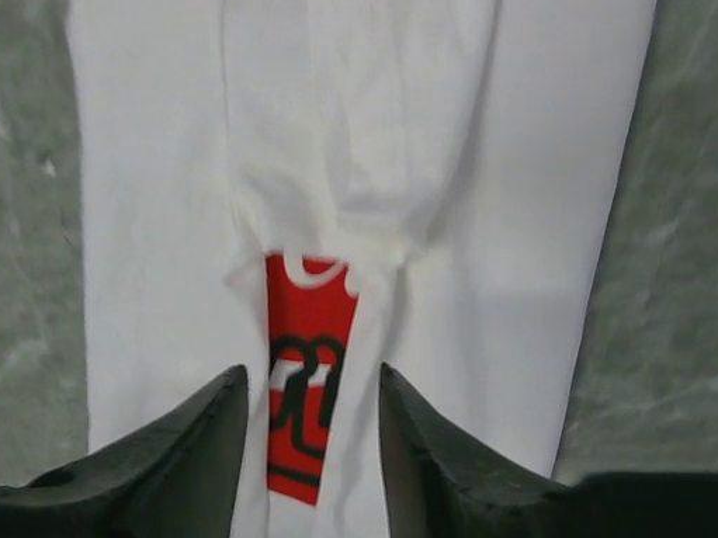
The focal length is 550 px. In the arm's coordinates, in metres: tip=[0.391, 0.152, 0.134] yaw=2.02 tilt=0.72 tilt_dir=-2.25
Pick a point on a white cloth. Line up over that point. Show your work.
White cloth: at (415, 131)
Where the gripper would land: (412, 297)
Gap right in the picture ≈ 0.002 m
Gap up in the picture ≈ 0.072 m
Picture right, in the arm's axes = (cos(yaw), sin(yaw)) = (cos(2.02), sin(2.02)) = (-0.434, 0.901)
Picture up, in the arm's axes = (-sin(yaw), cos(yaw)) = (-0.901, -0.434)
Move = gap right · picture right + gap up · picture up = 0.002 · (-0.434, 0.901) + 0.072 · (-0.901, -0.434) = (-0.066, -0.029) m
Goal = tip + move = (0.391, 0.152) + (-0.066, -0.029) = (0.325, 0.123) m
Length of the move = √((-0.066)² + (-0.029)²) = 0.072 m
Lined up before the move (within 0.02 m)? 0.072 ≥ 0.02, so no
